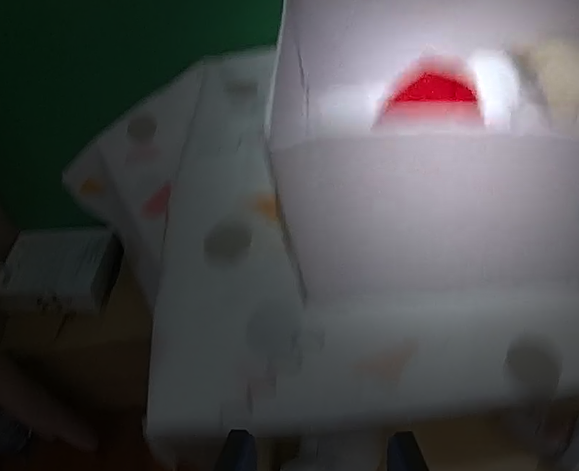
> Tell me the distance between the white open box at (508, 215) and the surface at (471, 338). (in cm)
7.0 centimeters.
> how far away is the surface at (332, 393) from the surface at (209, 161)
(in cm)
20.6 centimeters.
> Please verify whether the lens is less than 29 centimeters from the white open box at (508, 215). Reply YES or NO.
YES.
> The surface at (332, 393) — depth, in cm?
20.7 centimeters.
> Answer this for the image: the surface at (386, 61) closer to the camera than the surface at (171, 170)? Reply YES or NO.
YES.
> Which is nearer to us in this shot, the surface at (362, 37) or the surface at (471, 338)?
The surface at (471, 338).
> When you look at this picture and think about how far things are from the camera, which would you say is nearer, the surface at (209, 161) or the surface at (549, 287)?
The surface at (549, 287).
